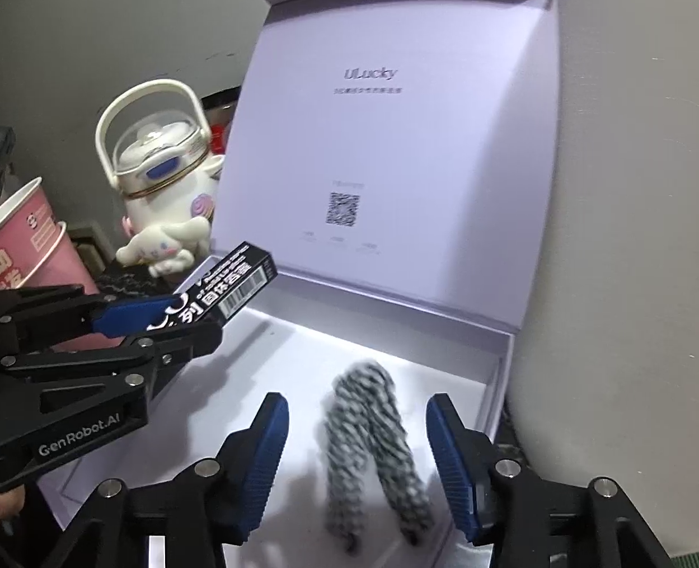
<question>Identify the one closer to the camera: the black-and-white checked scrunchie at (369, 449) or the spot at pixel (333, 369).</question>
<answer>black-and-white checked scrunchie at (369, 449)</answer>
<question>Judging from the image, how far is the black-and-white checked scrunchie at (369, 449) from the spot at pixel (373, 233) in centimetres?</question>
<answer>12.0</answer>
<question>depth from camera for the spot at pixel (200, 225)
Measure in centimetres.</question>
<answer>22.9</answer>
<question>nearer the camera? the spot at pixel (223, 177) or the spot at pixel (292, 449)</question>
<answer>spot at pixel (292, 449)</answer>
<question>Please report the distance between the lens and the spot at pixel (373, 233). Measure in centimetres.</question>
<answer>19.4</answer>
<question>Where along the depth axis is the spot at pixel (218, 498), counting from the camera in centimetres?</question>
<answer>6.6</answer>
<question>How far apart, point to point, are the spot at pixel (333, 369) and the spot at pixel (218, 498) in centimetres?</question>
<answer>16.3</answer>
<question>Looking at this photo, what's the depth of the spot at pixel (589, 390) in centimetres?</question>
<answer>12.4</answer>
